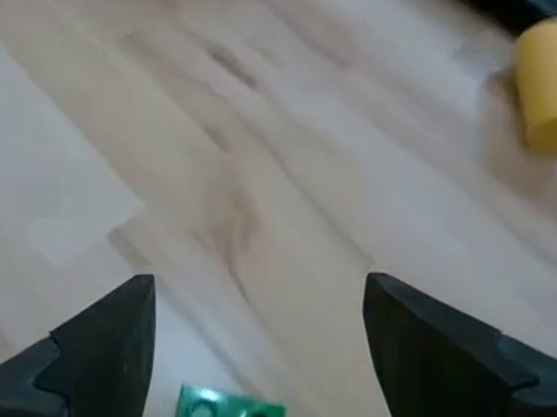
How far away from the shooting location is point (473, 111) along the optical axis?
257 millimetres

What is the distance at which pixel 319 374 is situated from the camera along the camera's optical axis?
17.1 centimetres

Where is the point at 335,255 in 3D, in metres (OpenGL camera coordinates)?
(0.022, -0.019, -0.197)

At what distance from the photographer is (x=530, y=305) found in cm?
20.4

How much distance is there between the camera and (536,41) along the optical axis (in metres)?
0.257

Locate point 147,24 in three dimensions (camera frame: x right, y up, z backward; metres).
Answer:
(-0.068, 0.095, -0.246)

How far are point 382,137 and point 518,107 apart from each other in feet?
0.266

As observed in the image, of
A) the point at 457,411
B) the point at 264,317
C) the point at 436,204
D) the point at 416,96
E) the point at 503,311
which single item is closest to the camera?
the point at 457,411

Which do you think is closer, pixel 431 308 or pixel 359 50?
pixel 431 308

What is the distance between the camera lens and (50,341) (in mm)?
70

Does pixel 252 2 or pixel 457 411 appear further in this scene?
pixel 252 2

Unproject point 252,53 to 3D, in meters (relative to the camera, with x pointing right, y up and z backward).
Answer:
(-0.014, 0.079, -0.249)

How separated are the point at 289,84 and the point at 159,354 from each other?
144 millimetres

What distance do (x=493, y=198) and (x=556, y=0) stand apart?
0.138 metres

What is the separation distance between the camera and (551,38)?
0.253 meters

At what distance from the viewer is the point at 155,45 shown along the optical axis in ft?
0.784

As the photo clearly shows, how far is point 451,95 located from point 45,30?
0.680ft

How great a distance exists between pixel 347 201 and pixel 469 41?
14.0 cm

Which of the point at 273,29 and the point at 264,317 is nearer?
the point at 264,317

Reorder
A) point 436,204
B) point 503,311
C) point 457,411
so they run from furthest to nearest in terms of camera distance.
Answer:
point 436,204
point 503,311
point 457,411

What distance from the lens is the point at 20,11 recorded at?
23.4 cm

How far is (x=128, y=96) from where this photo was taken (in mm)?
218

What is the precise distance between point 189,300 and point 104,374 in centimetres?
10.5
